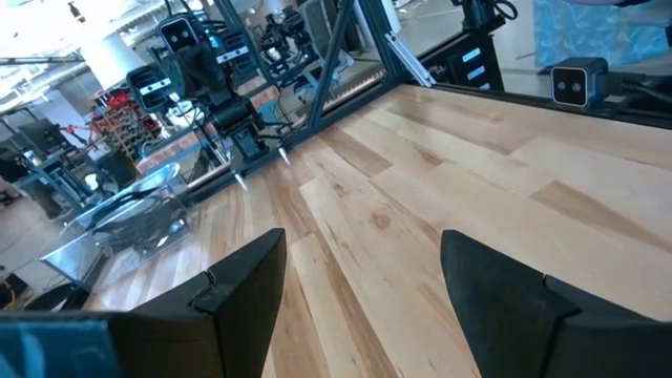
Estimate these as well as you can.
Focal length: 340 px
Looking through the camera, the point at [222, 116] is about 67 cm away.
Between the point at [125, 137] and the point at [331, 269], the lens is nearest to the point at [331, 269].
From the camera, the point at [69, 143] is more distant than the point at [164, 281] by 333 cm.
